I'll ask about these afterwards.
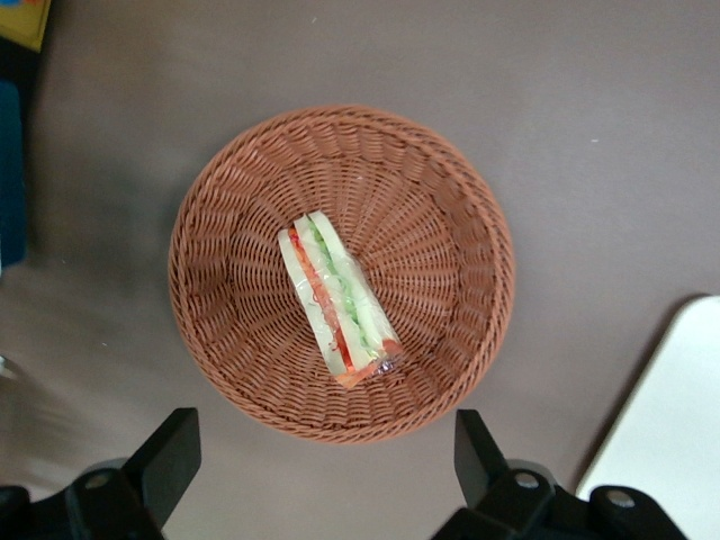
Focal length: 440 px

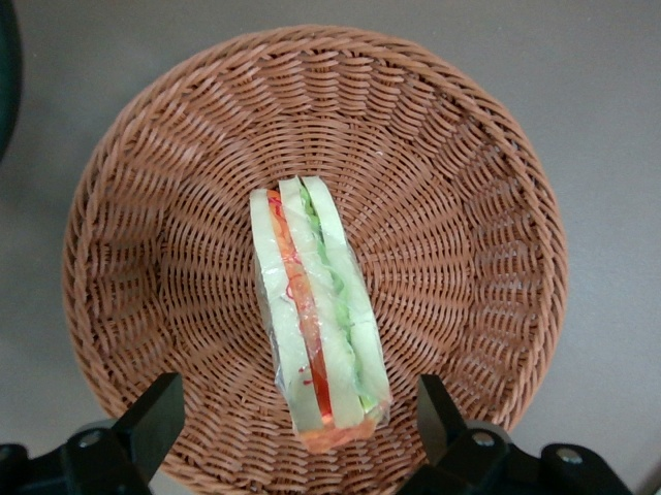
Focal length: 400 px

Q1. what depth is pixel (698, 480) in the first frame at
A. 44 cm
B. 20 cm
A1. A.

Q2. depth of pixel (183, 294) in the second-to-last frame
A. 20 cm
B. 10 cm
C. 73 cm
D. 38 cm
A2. D.

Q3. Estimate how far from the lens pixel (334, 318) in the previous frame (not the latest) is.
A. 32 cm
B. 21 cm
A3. A.

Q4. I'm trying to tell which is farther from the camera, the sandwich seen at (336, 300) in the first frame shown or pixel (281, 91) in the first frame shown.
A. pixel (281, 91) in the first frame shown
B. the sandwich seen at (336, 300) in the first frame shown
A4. A.

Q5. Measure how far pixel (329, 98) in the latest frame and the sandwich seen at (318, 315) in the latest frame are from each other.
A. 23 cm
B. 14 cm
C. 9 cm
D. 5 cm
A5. B.

